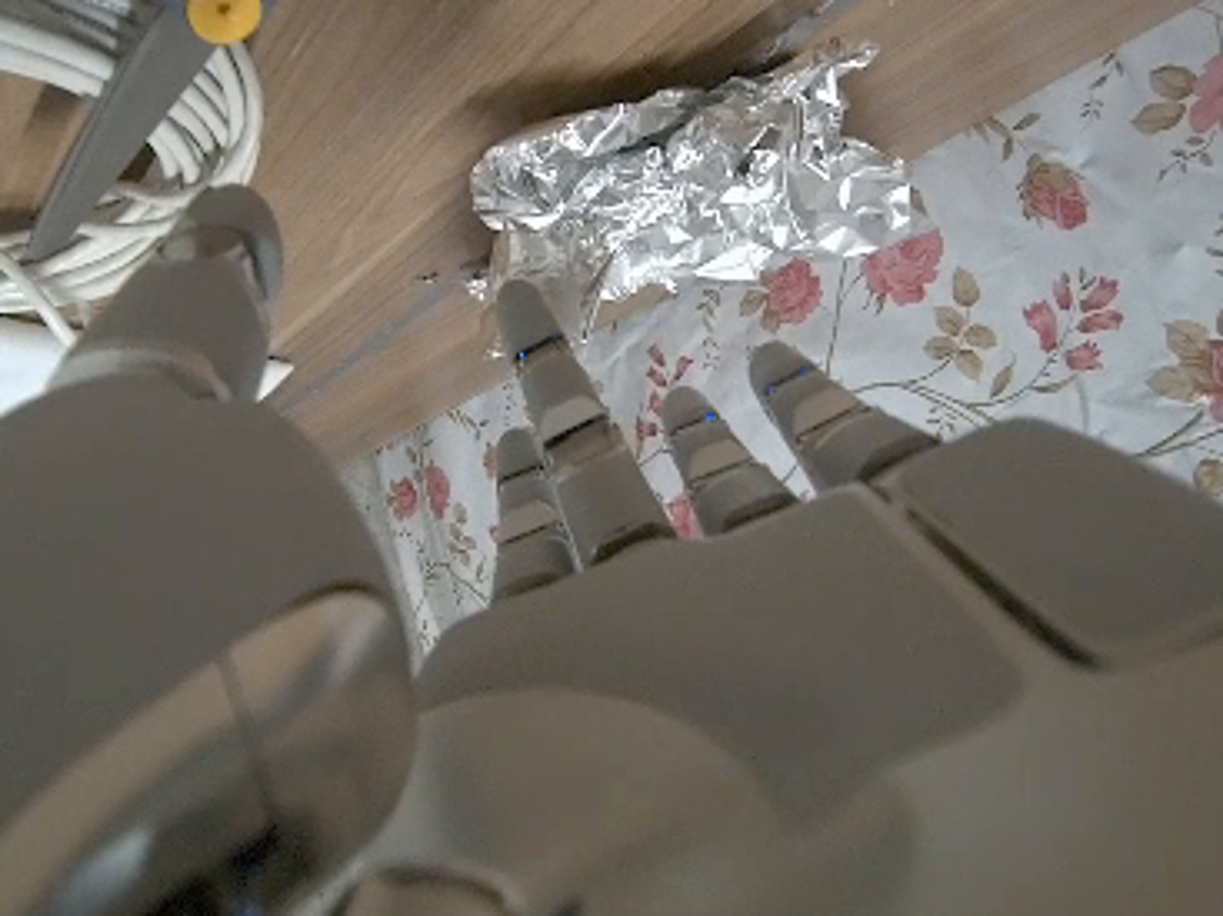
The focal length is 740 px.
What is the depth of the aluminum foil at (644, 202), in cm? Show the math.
True span ≈ 17.0 cm
Endpoints: (494, 243), (864, 144)
Span in the image = √((864 − 494)² + (243 − 144)²) = 383 px
Depth = focal length × true span ÷ span in the image = 740 × 17.0 ÷ 383 = 32.8 cm
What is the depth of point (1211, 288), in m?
0.436
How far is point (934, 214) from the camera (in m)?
0.536
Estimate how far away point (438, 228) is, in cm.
39.8
